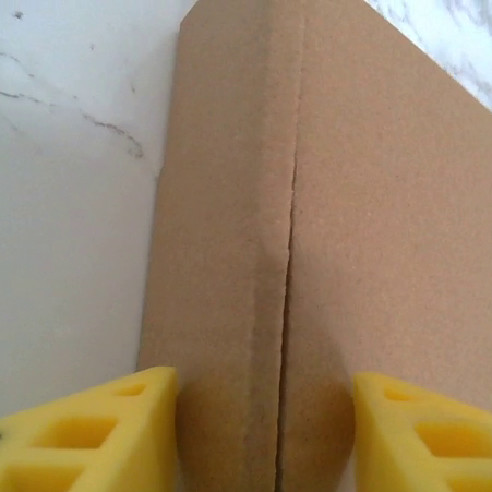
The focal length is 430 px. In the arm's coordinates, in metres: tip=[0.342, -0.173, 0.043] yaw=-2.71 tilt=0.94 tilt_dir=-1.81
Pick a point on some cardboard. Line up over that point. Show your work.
Cardboard: pixel (355, 220)
Going straight down, the gripper lands at: (264, 393)
Error right in the image ≈ 0.014 m
Error up in the image ≈ 0.039 m
Image right, in the arm's axes = (cos(yaw), sin(yaw)) = (cos(-2.71), sin(-2.71)) = (-0.908, -0.418)
Image up, in the arm's axes = (-sin(yaw), cos(yaw)) = (0.418, -0.908)
Move = error right × image right + error up × image up = 0.014 × (-0.908, -0.418) + 0.039 × (0.418, -0.908) = (0.004, -0.041) m
Target = tip + move = (0.342, -0.173) + (0.004, -0.041) = (0.346, -0.214) m
Length of the move = √(0.004² + (-0.041)²) = 0.041 m
Lined up before the move (within 0.02 m)? 0.041 ≥ 0.02, so no
